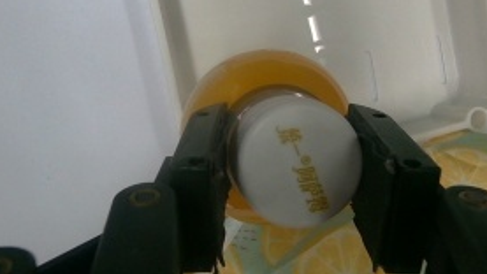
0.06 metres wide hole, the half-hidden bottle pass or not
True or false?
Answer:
True.
